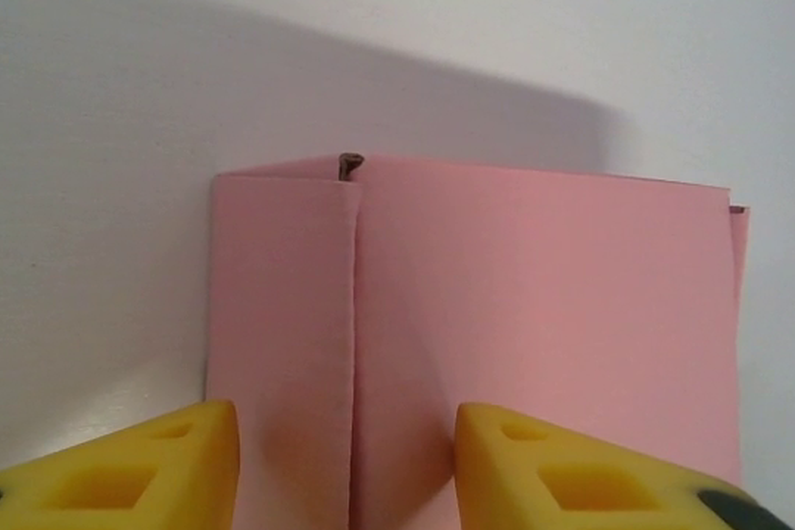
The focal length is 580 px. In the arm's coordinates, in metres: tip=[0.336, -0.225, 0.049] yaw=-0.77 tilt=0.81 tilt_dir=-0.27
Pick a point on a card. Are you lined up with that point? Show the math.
Card: at (346, 429)
Going straight down, the gripper lands at: (357, 430)
Offset right in the picture ≈ -0.009 m
Offset up in the picture ≈ 0.005 m
Picture right, in the arm's axes = (cos(yaw), sin(yaw)) = (cos(-0.77), sin(-0.77)) = (0.718, -0.696)
Picture up, in the arm's axes = (-sin(yaw), cos(yaw)) = (0.696, 0.718)
Move = offset right × picture right + offset up × picture up = -0.009 × (0.718, -0.696) + 0.005 × (0.696, 0.718) = (-0.003, 0.010) m
New position = tip + move = (0.336, -0.225) + (-0.003, 0.010) = (0.333, -0.215) m
Distance to move = √((-0.003)² + 0.010²) = 0.010 m
Lined up (within 0.02 m)? 0.010 < 0.02, so yes
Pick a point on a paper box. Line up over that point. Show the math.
Paper box: at (513, 321)
Going straight down, the gripper lands at: (357, 430)
Offset right in the picture ≈ 0.024 m
Offset up in the picture ≈ 0.016 m
Picture right, in the arm's axes = (cos(yaw), sin(yaw)) = (cos(-0.77), sin(-0.77)) = (0.718, -0.696)
Picture up, in the arm's axes = (-sin(yaw), cos(yaw)) = (0.696, 0.718)
Move = offset right × picture right + offset up × picture up = 0.024 × (0.718, -0.696) + 0.016 × (0.696, 0.718) = (0.028, -0.005) m
New position = tip + move = (0.336, -0.225) + (0.028, -0.005) = (0.364, -0.230) m
Distance to move = √(0.028² + (-0.005)²) = 0.028 m
Lined up to begin with (within 0.02 m)? 0.028 ≥ 0.02, so no
